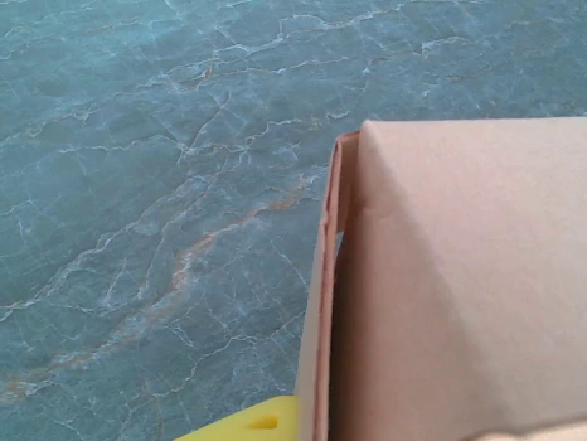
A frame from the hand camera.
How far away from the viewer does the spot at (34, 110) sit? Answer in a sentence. The z-distance from the camera to the spot at (34, 110) is 0.243 metres.
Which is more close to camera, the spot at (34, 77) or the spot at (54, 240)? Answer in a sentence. Of the spot at (54, 240) and the spot at (34, 77), the one nearer the lens is the spot at (54, 240).
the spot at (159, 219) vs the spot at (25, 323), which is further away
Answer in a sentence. Of the spot at (159, 219) and the spot at (25, 323), the one with the larger depth is the spot at (159, 219).
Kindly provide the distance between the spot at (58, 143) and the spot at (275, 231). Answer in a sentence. The spot at (58, 143) and the spot at (275, 231) sit about 0.110 metres from each other.
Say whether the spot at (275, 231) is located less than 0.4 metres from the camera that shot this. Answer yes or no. Yes
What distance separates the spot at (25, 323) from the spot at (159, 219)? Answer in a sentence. A straight line from the spot at (25, 323) to the spot at (159, 219) would be 0.068 metres long.
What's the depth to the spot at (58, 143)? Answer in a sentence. In this image, the depth of the spot at (58, 143) is roughly 0.236 metres.
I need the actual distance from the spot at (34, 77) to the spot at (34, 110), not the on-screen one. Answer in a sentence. The spot at (34, 77) and the spot at (34, 110) are 0.021 metres apart.
